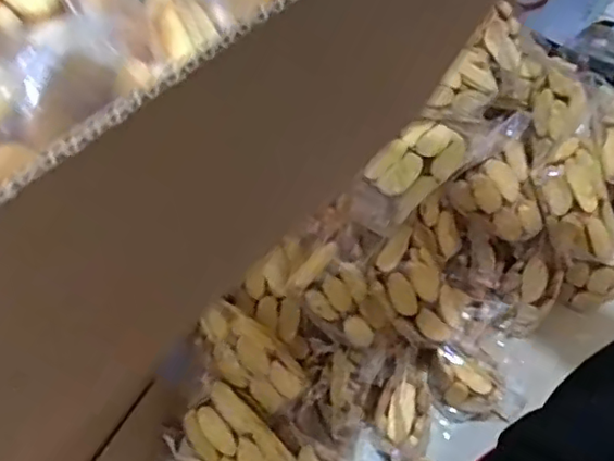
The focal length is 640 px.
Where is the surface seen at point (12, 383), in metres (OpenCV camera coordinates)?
(-0.457, 0.237, 0.992)

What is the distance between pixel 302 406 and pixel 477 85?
0.588m

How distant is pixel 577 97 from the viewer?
3.664 ft

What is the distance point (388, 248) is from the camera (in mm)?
1026

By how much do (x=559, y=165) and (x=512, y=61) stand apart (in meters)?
0.203

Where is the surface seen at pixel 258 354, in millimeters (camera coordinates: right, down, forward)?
(-75, 190, 986)

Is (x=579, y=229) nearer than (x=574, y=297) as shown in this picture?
Yes

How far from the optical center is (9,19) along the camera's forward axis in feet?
1.231

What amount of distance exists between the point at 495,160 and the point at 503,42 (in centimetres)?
21.6

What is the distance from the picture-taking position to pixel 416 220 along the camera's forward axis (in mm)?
1100

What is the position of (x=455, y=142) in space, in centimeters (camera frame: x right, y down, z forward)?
(23.7, -14.0, 103.3)

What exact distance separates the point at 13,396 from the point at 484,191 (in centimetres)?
81.9

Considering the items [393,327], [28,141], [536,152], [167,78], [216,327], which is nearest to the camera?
[167,78]

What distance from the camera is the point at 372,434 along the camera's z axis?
3.990ft

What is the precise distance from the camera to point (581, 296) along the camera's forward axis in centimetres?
126.9

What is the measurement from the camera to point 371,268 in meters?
1.008

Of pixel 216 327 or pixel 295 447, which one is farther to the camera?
pixel 295 447

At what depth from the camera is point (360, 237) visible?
1.063 metres

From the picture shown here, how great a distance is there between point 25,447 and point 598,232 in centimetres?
97.7

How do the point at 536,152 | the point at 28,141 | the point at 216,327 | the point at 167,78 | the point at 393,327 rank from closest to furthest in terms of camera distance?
the point at 167,78
the point at 28,141
the point at 216,327
the point at 393,327
the point at 536,152

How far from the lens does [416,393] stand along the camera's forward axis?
1.110m

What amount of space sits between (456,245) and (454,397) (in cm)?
27.5
